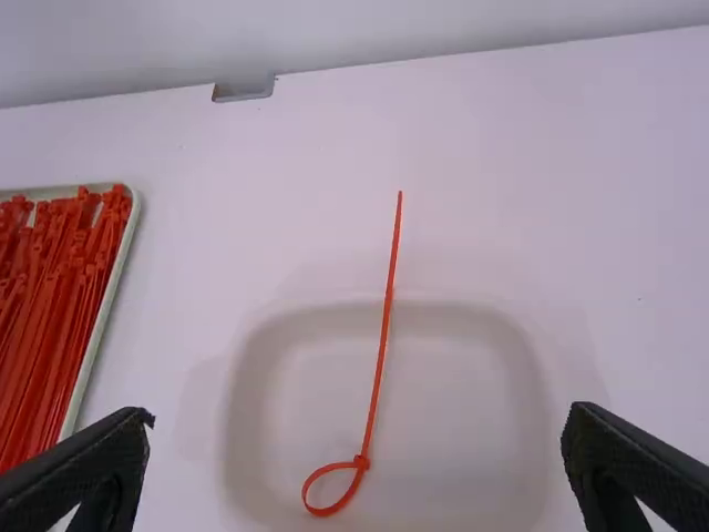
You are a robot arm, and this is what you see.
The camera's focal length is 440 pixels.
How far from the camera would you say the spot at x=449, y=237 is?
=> 32.9 centimeters
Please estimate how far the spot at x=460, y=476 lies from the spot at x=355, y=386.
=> 8.3 centimeters
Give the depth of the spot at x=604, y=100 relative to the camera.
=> 36.8 centimeters
